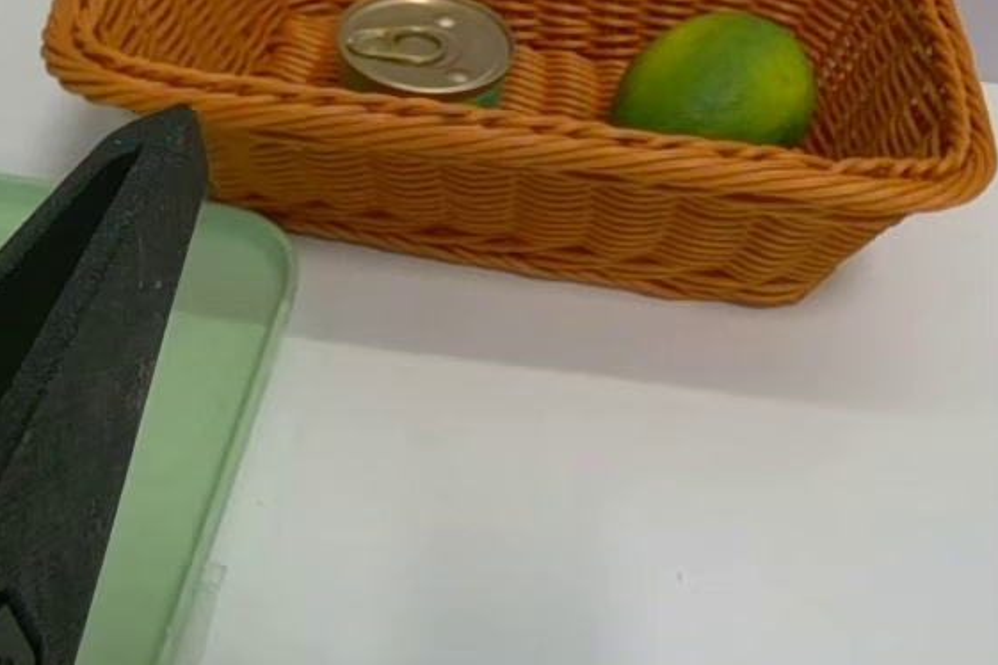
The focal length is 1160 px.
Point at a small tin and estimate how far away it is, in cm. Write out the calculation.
Location: (427, 45)
Edge pixels: (339, 32), (512, 55)
Size in the image = sqrt((512 - 339)**2 + (55 - 32)**2) = 175 px
Actual size ~ 6.5 cm
Depth = focal length * actual size / size in the image = 1160 * 6.5 / 175 = 43.1 cm
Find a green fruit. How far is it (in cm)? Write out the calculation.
Location: (719, 80)
Edge pixels: (630, 64), (815, 85)
Size in the image = sqrt((815 - 630)**2 + (85 - 64)**2) = 186 px
Actual size ~ 6.7 cm
Depth = focal length * actual size / size in the image = 1160 * 6.7 / 186 = 41.8 cm
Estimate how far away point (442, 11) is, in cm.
45.2
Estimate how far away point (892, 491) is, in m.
0.373
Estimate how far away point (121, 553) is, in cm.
32.3
